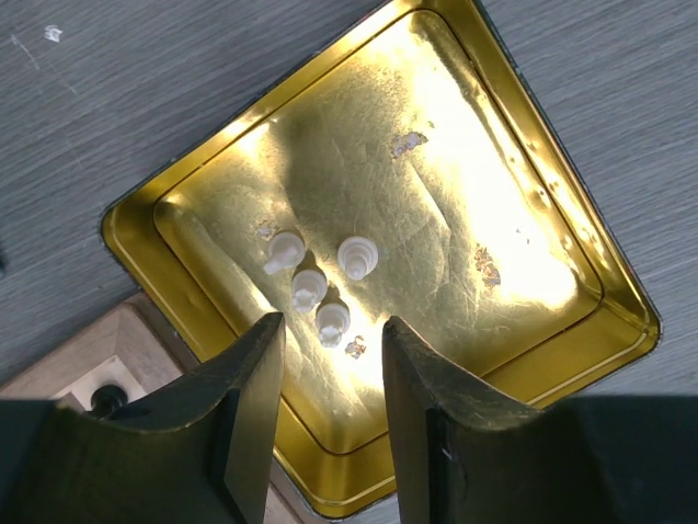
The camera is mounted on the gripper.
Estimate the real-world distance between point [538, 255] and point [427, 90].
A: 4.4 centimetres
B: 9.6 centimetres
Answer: B: 9.6 centimetres
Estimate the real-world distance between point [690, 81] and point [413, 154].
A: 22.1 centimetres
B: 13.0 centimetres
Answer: B: 13.0 centimetres
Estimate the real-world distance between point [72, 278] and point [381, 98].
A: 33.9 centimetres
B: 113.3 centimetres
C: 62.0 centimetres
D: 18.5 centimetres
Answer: D: 18.5 centimetres
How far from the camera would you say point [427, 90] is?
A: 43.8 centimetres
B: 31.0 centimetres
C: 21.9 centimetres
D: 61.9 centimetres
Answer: C: 21.9 centimetres
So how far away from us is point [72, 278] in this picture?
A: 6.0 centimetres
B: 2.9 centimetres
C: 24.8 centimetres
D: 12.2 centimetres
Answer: C: 24.8 centimetres
